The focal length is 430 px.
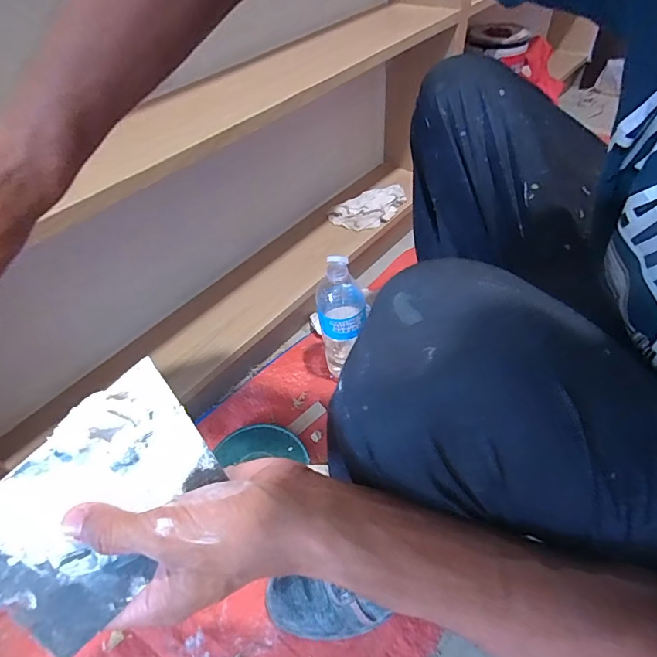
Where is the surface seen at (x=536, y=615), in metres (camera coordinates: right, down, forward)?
(0.103, 0.143, 0.215)

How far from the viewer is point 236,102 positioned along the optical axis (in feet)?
1.886

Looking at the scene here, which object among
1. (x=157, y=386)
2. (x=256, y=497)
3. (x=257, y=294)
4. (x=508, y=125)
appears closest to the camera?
(x=256, y=497)

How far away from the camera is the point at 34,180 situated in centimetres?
29.6

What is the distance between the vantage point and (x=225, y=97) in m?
0.591

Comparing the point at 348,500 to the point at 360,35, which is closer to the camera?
the point at 348,500

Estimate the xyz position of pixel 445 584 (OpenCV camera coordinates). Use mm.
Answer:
(58, 128, 216)

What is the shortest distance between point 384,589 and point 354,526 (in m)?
0.031

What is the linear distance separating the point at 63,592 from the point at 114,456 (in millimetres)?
73

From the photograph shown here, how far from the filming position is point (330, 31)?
0.764 metres

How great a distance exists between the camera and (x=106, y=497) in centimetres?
23.5

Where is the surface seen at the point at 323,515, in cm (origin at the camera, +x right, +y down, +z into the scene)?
(-0.3, 9.4, 21.8)

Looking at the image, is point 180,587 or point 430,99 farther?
point 430,99

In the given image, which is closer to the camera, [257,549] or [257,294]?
[257,549]

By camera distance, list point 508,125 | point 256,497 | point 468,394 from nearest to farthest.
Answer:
point 468,394, point 256,497, point 508,125

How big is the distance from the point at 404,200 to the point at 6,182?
0.808 meters

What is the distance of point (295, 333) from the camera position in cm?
89.7

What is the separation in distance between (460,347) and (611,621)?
0.160 metres

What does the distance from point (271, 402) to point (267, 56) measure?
575 millimetres

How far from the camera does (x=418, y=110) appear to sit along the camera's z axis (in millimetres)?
531

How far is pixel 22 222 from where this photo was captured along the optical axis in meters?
0.311

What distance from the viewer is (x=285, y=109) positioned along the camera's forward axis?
579mm

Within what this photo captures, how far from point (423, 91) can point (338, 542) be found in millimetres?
499
